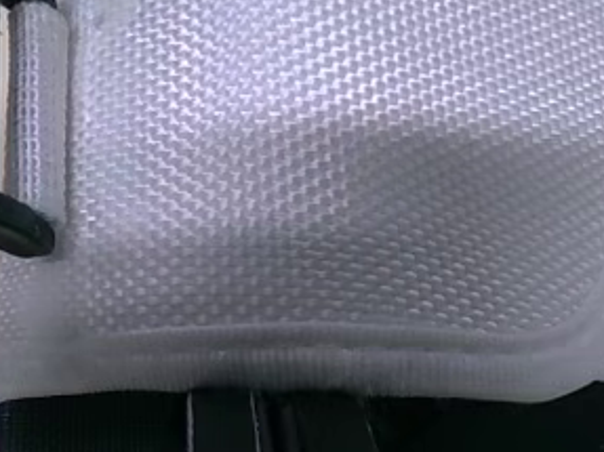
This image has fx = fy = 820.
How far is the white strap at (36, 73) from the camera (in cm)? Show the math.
True size ≈ 2.3 cm
Edge pixels: (35, 206), (38, 2)
Apparent size = √((38 - 35)² + (206 - 2)²) = 204 px
Depth = focal length · true size / apparent size = 820 · 2.3 / 204 = 9.2 cm
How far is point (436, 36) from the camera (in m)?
0.093
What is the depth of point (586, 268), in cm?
9.5
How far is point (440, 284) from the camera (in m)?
0.087
